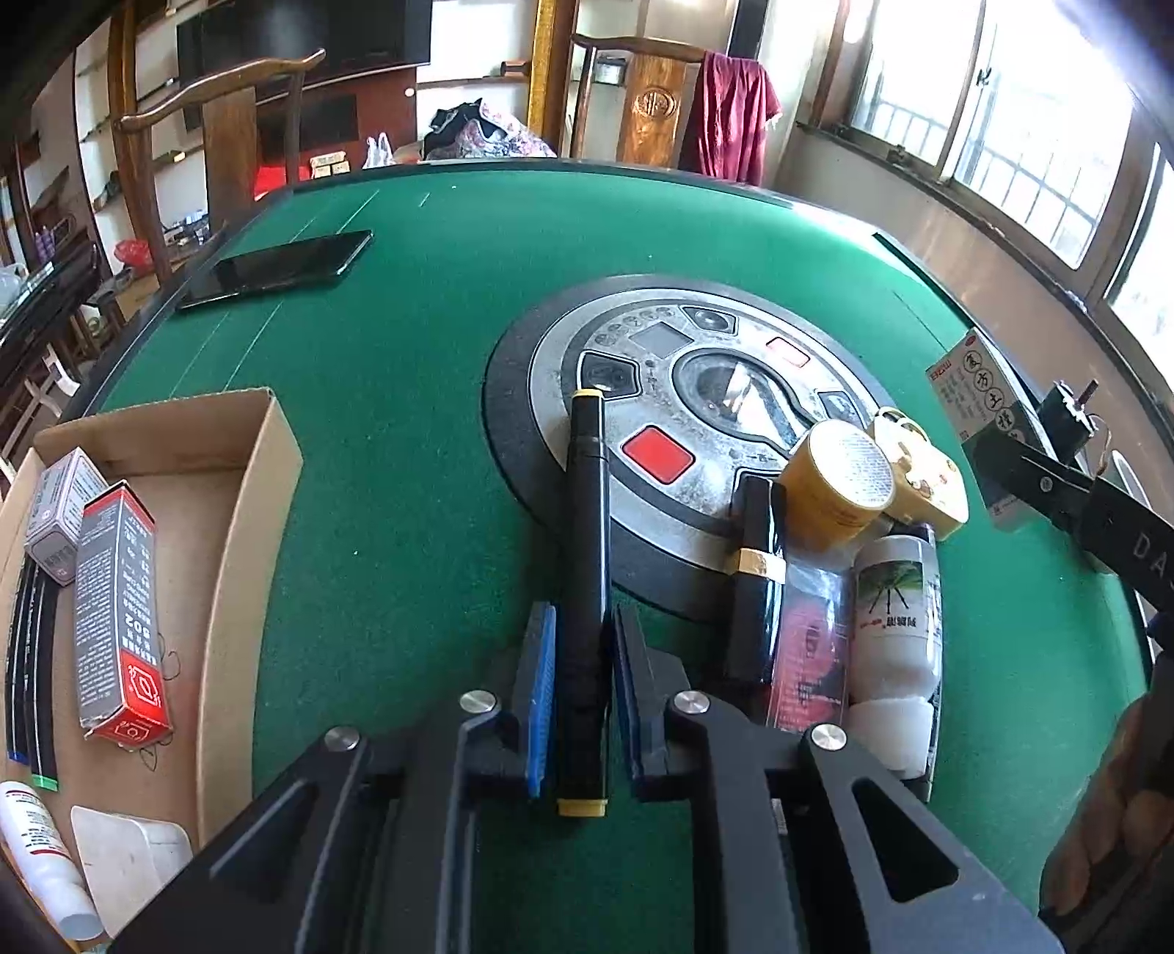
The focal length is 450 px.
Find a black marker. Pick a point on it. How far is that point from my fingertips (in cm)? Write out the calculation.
Where the fingertips would meet: pixel (581, 615), depth ≈ 13.1 cm
Black marker: pixel (584, 588), depth ≈ 11.9 cm
Ahead = object depth − fingertip depth = 11.9 − 13.1 = -1.2 cm
Right of the fingertips ≈ 0.1 cm
Down from the fingertips ≈ -1.1 cm
Total distance = √(ahead² + right² + down²) = √((-1.2)² + 0.1² + (-1.1)²) = 1.6 cm
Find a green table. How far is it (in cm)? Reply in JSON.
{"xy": [412, 412], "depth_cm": 17.6}
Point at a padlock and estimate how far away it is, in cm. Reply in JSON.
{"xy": [916, 470], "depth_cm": 16.1}
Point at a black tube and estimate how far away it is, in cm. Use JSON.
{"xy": [755, 580], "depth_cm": 12.7}
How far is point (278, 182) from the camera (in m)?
1.35
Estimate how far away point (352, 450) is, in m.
0.16
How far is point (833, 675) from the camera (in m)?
0.11
